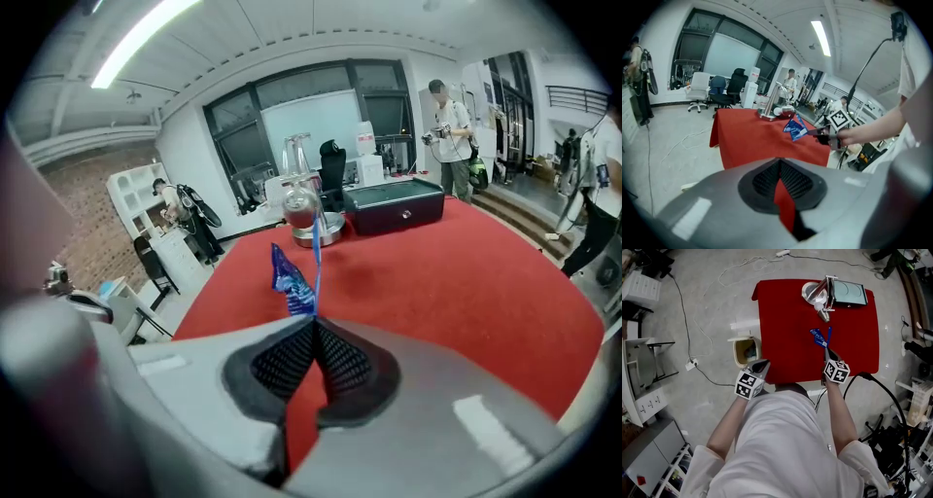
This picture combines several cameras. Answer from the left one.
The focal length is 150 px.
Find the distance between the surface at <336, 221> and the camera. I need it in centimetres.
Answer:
36.8 cm
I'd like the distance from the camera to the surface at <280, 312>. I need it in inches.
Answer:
8.5 in
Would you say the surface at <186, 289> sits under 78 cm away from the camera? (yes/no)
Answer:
no
